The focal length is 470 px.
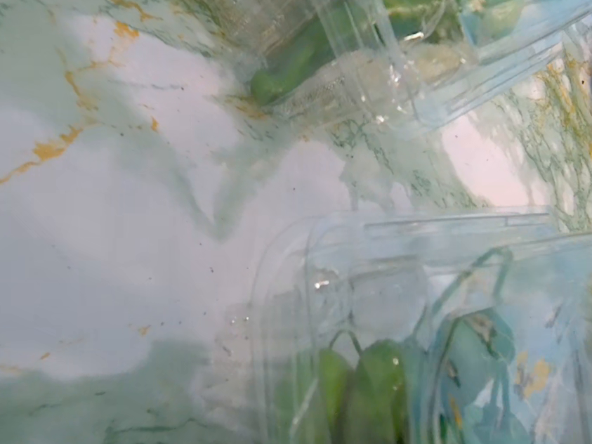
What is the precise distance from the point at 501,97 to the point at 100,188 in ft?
0.807

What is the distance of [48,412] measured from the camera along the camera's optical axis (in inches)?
4.20

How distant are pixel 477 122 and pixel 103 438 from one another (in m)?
0.235

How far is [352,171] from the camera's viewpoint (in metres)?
0.193

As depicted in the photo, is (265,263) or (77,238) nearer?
(77,238)

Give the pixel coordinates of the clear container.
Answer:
(534, 316)

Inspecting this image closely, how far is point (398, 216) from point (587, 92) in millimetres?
280

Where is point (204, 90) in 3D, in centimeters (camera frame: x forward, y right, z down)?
(15.4, -2.9, -3.8)

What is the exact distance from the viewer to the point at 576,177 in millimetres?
350

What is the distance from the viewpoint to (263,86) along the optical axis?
0.554ft

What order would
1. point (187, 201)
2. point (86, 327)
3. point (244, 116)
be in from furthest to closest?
point (244, 116)
point (187, 201)
point (86, 327)

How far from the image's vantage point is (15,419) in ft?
0.335

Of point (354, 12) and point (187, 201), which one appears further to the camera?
point (187, 201)

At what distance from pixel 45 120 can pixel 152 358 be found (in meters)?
0.064

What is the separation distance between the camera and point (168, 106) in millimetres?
144

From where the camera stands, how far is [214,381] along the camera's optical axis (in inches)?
5.37

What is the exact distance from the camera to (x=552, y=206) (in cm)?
31.5

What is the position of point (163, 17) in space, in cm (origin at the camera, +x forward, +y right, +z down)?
(14.9, -4.0, -5.7)
